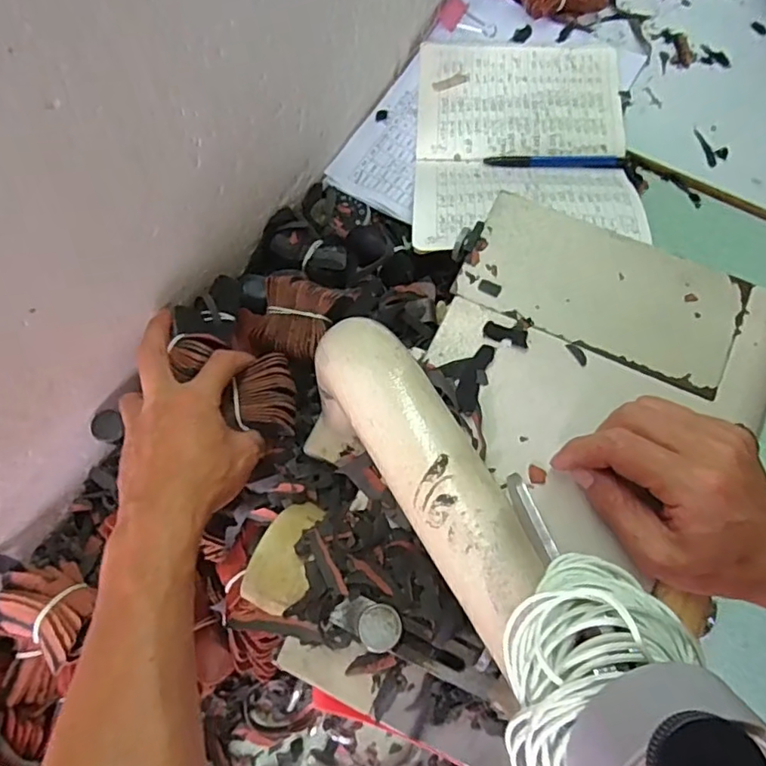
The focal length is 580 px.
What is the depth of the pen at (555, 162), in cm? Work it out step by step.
Edge pixels: (483, 162), (627, 162)
Actual size across the view ≈ 14.3 cm
Size in the image = 627 − 483 = 144 px
Distance = focal length × actual size ÷ size in the image = 580 × 14.3 ÷ 144 = 57.6 cm
